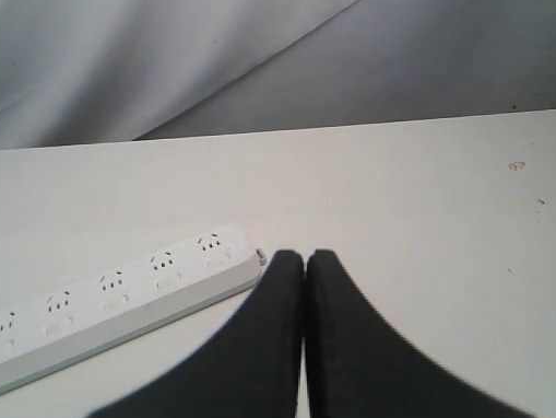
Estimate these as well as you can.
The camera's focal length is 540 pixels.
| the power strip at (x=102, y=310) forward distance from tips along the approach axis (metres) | 0.257 |
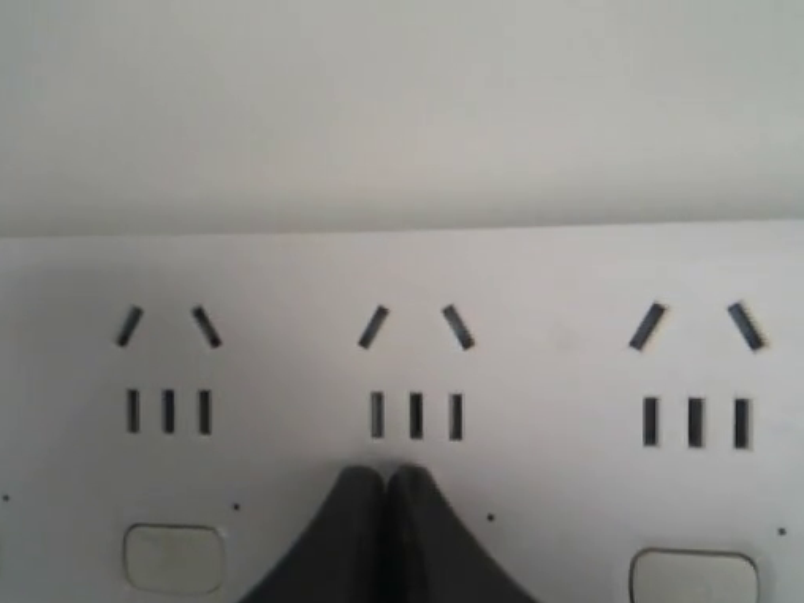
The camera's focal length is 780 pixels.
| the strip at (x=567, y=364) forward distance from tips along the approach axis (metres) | 0.005 |
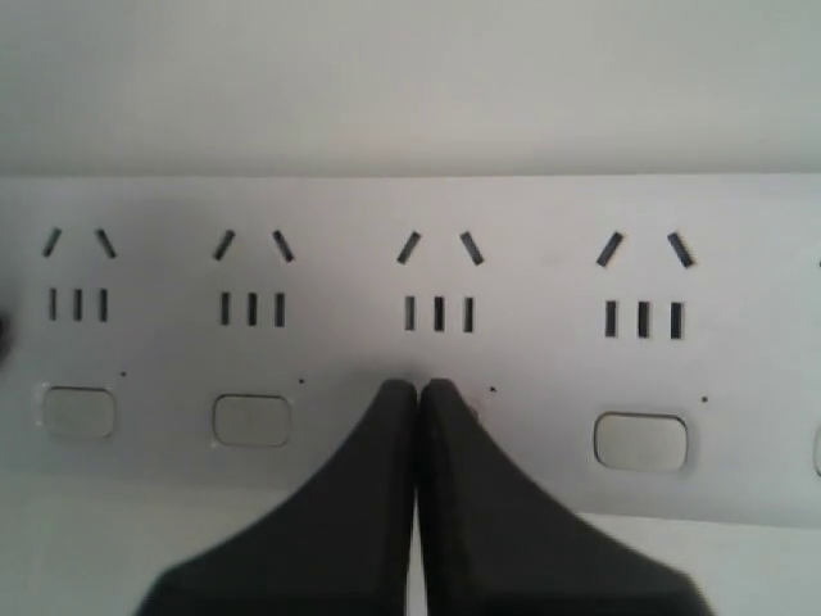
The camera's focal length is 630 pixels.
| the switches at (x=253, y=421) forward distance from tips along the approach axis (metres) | 0.023 |
